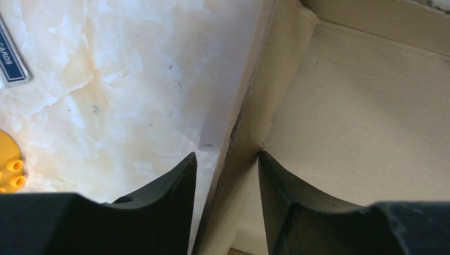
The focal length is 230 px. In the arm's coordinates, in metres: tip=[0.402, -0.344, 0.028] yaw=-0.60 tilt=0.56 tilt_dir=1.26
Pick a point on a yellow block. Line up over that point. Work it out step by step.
Yellow block: pixel (11, 163)
Going straight down, the gripper lands at: (228, 157)
Offset right in the picture ≈ -0.173 m
Offset up in the picture ≈ -0.019 m
Picture right, in the arm's axes = (cos(yaw), sin(yaw)) = (cos(-0.60), sin(-0.60)) = (0.825, -0.565)
Picture up, in the arm's axes = (-sin(yaw), cos(yaw)) = (0.565, 0.825)
Move = offset right × picture right + offset up × picture up = -0.173 × (0.825, -0.565) + (-0.019) × (0.565, 0.825) = (-0.153, 0.082) m
Goal = tip + move = (0.402, -0.344) + (-0.153, 0.082) = (0.249, -0.262) m
Length of the move = √((-0.153)² + 0.082²) = 0.174 m
Lined up already (within 0.02 m)? 0.174 ≥ 0.02, so no
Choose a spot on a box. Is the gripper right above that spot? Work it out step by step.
Box: pixel (343, 102)
Going straight down, the gripper lands at: (228, 157)
Offset right in the picture ≈ 0.067 m
Offset up in the picture ≈ 0.037 m
Picture right, in the arm's axes = (cos(yaw), sin(yaw)) = (cos(-0.60), sin(-0.60)) = (0.825, -0.565)
Picture up, in the arm's axes = (-sin(yaw), cos(yaw)) = (0.565, 0.825)
Move = offset right × picture right + offset up × picture up = 0.067 × (0.825, -0.565) + 0.037 × (0.565, 0.825) = (0.076, -0.007) m
Goal = tip + move = (0.402, -0.344) + (0.076, -0.007) = (0.478, -0.351) m
Length of the move = √(0.076² + (-0.007)²) = 0.076 m
Lined up (within 0.02 m)? 0.076 ≥ 0.02, so no
